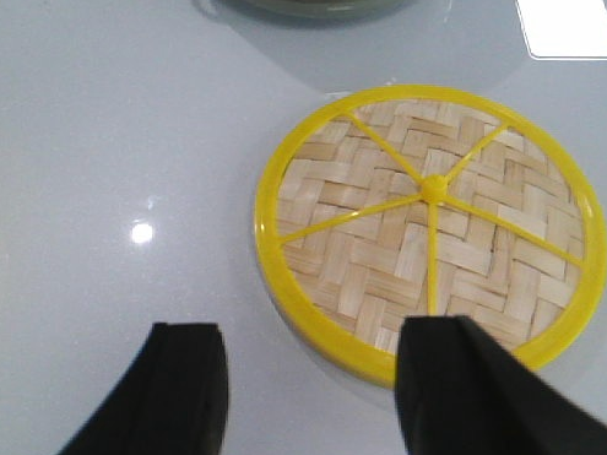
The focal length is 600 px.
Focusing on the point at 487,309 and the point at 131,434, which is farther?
the point at 487,309

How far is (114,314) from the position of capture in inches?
14.64

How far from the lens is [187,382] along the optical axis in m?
0.09

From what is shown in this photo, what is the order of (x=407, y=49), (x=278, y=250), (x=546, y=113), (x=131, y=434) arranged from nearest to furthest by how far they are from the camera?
(x=131, y=434), (x=278, y=250), (x=546, y=113), (x=407, y=49)

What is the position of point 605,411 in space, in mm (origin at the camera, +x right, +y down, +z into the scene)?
(169, 103, 347)

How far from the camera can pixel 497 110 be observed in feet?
1.40

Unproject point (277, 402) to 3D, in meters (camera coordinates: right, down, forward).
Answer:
(-0.015, 0.099, 0.348)

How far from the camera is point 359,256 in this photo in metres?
0.36

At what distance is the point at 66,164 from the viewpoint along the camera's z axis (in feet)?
1.40

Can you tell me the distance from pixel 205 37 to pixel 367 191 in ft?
0.70

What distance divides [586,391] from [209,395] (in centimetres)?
32.4

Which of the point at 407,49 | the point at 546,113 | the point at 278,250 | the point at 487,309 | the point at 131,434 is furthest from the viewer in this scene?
the point at 407,49

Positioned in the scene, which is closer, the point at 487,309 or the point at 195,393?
the point at 195,393

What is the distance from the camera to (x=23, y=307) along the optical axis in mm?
374

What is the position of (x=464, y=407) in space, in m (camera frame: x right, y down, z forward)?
(0.023, 0.025, 0.087)

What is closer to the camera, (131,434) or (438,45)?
(131,434)

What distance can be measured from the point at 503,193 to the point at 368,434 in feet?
0.55

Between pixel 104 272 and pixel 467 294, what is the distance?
0.732ft

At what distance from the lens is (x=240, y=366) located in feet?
1.17

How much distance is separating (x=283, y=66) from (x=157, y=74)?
0.10 m

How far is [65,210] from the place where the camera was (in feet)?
1.34

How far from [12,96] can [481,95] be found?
358 millimetres

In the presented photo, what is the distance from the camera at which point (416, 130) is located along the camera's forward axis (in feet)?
1.33
